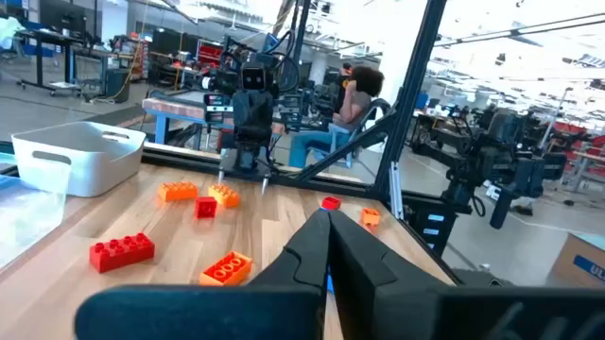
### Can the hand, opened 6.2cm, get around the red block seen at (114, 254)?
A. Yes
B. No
A. Yes

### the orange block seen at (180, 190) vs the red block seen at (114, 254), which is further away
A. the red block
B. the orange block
B. the orange block

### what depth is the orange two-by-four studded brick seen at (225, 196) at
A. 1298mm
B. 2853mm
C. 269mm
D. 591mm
D. 591mm

